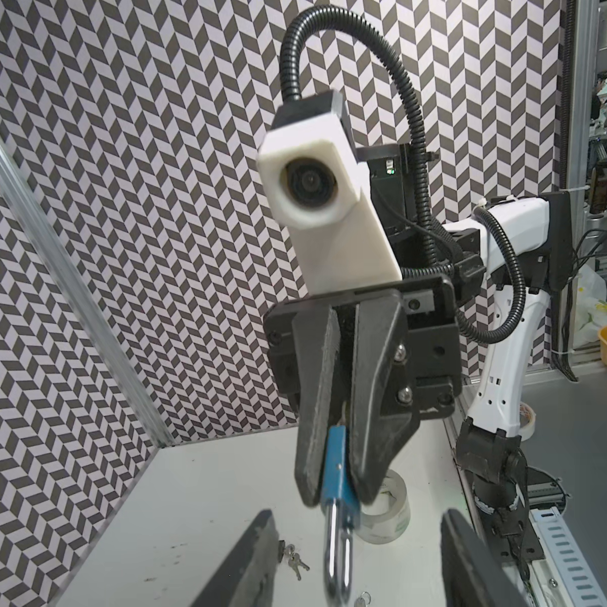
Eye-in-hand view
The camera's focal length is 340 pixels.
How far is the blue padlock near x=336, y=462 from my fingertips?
22 mm.
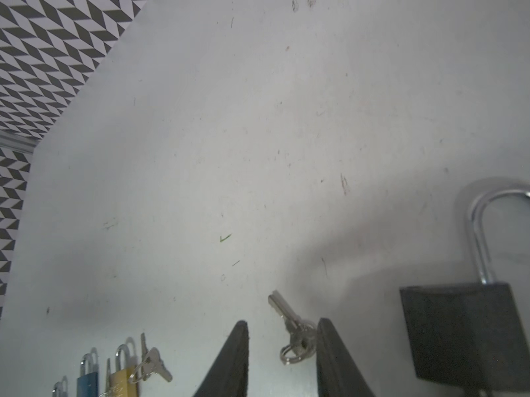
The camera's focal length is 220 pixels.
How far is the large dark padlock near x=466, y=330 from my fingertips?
68 mm.
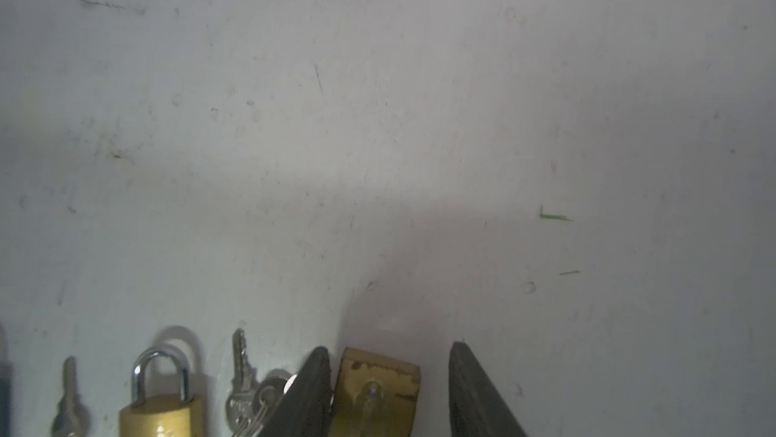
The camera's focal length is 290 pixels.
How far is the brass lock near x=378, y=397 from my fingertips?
7 mm.
